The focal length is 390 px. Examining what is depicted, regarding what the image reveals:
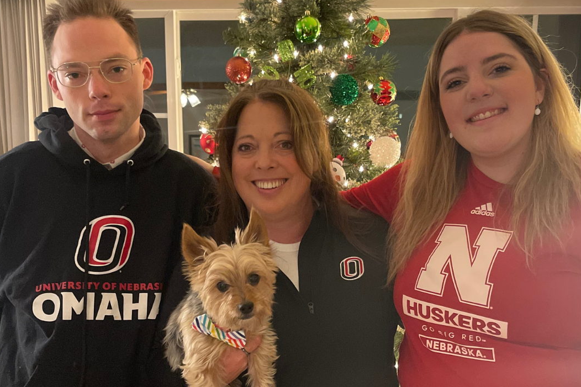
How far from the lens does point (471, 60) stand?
1.46 meters

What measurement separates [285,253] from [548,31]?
13.7 ft

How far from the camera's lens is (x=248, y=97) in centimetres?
156

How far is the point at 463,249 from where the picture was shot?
1.42 meters

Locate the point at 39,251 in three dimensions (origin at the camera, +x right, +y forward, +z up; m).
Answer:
(-0.97, 1.50, -0.22)

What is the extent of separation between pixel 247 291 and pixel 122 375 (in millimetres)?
708

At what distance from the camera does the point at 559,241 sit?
1.28 metres

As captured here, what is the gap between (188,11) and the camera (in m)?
3.95

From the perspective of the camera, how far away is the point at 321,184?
64.9 inches

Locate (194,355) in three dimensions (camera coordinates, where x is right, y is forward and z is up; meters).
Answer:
(-0.31, 1.23, -0.52)

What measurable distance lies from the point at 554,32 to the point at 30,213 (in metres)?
4.87

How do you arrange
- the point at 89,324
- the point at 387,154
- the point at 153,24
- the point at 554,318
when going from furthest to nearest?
the point at 153,24
the point at 387,154
the point at 89,324
the point at 554,318

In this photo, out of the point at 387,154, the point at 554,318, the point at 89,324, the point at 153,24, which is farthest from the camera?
the point at 153,24

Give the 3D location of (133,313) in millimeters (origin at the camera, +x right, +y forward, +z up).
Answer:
(-602, 1484, -459)

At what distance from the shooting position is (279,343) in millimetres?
1375

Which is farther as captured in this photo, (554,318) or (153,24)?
(153,24)

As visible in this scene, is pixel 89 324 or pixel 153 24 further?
pixel 153 24

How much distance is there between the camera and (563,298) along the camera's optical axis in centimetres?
126

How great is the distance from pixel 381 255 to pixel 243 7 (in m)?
2.12

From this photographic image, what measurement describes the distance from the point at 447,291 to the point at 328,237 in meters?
0.47

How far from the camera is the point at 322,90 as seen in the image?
103 inches

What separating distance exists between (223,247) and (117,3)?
109 cm
